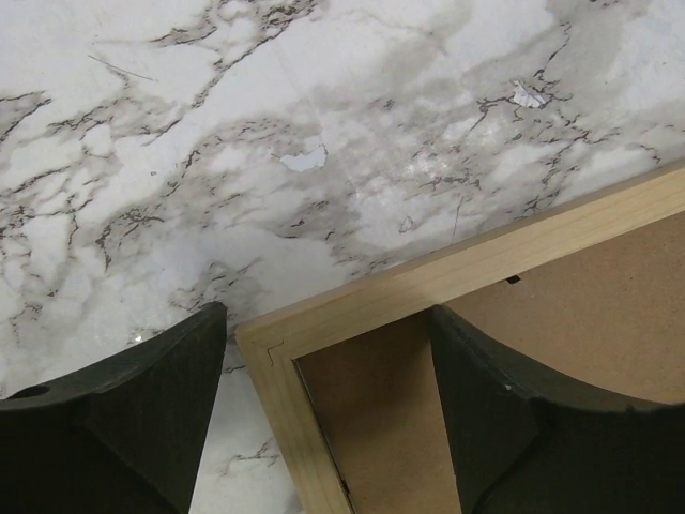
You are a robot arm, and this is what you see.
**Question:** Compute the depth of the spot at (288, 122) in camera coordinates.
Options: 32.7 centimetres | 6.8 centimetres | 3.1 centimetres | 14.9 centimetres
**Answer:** 14.9 centimetres

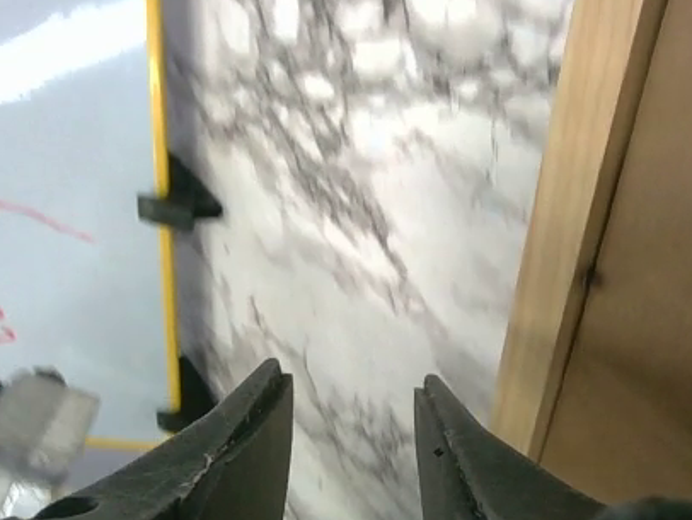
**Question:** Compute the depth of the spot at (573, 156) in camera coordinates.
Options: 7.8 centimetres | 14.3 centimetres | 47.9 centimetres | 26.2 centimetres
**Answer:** 14.3 centimetres

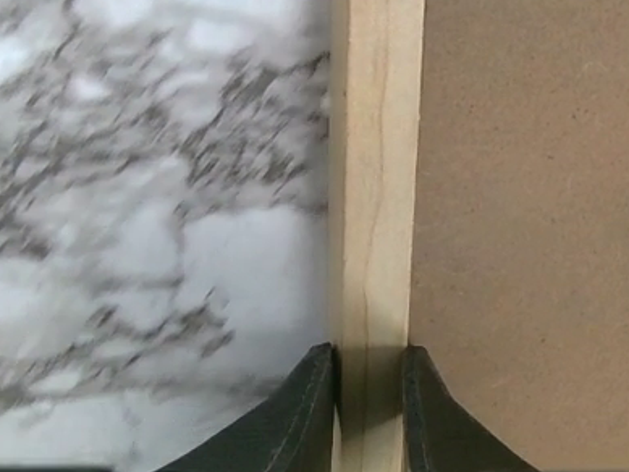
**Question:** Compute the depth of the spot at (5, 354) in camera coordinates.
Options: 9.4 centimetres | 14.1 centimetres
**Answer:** 14.1 centimetres

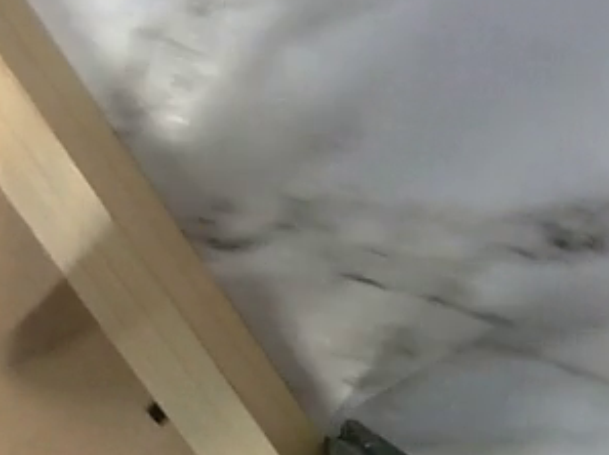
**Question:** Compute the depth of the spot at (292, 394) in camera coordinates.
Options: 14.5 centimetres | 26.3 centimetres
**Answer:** 14.5 centimetres

